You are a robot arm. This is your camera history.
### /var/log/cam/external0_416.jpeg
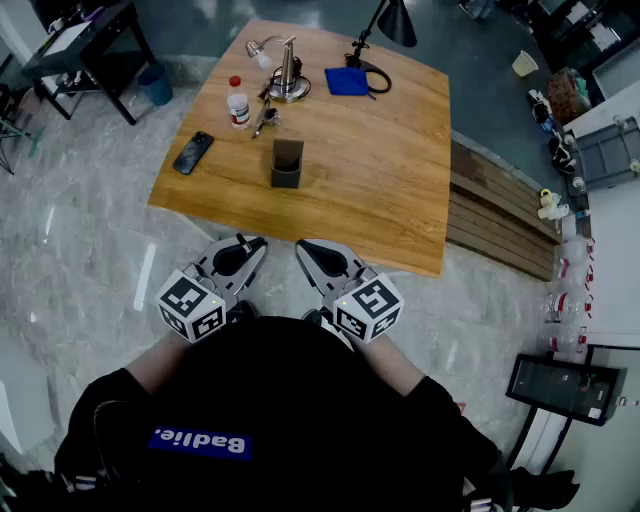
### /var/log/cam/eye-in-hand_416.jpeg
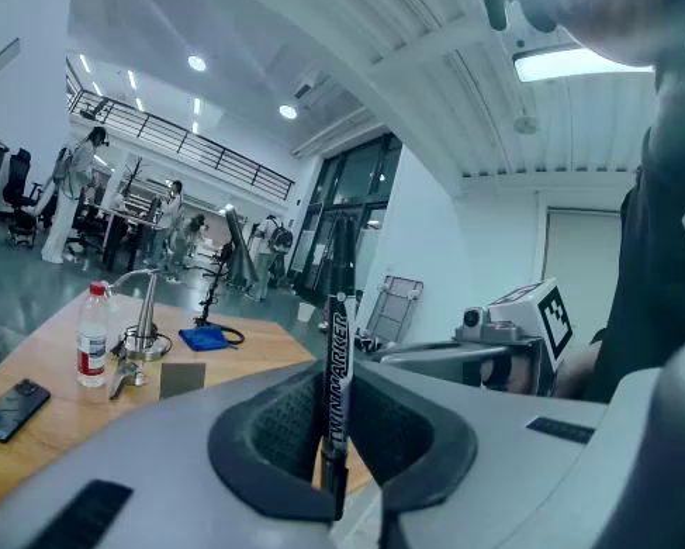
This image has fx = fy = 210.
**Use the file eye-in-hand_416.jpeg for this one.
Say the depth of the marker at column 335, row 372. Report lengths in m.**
Depth: 0.09 m.

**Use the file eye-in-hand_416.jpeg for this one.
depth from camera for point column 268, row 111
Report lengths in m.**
It's about 4.55 m away.

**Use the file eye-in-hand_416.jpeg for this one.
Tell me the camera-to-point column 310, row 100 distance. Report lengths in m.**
4.05 m or so.

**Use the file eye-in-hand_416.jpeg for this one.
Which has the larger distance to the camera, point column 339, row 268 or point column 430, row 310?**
It's point column 430, row 310.

